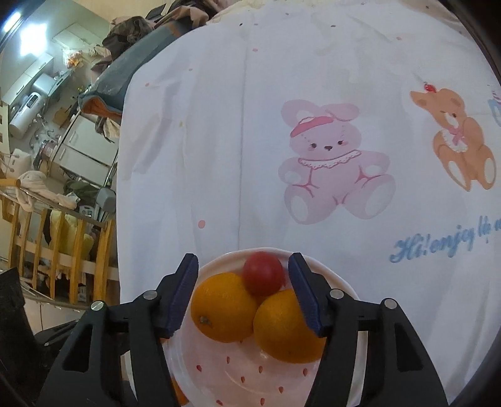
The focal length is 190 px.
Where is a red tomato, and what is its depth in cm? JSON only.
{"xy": [263, 277], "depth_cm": 13.3}
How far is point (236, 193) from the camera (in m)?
0.21
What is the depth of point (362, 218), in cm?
13.8
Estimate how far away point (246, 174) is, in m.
0.21
